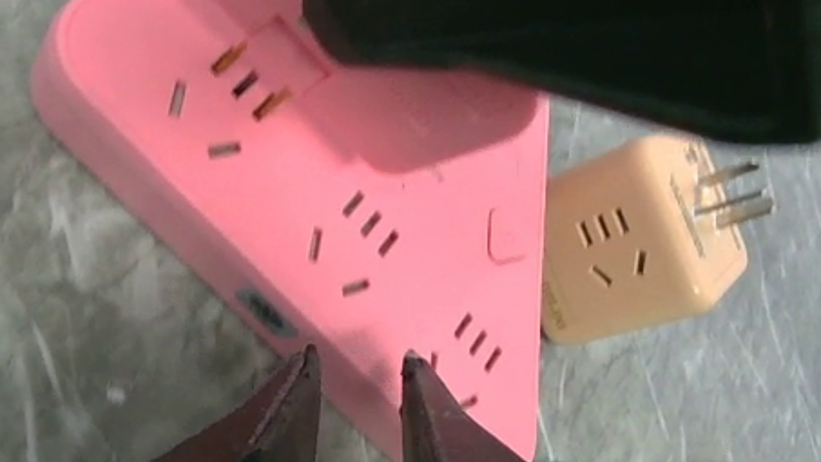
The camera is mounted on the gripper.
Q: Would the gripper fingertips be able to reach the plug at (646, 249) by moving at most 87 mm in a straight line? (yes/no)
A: No
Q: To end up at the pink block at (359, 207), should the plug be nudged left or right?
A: Left
